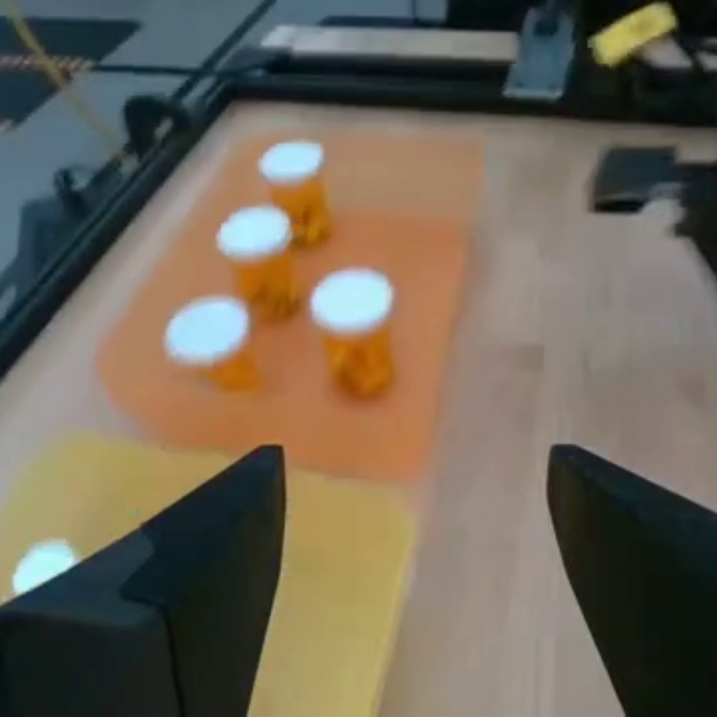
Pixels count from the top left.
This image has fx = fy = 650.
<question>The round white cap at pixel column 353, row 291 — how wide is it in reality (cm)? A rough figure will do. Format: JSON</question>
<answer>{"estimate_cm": 4}</answer>
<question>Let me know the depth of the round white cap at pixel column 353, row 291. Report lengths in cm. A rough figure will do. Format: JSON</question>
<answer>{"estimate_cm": 36}</answer>
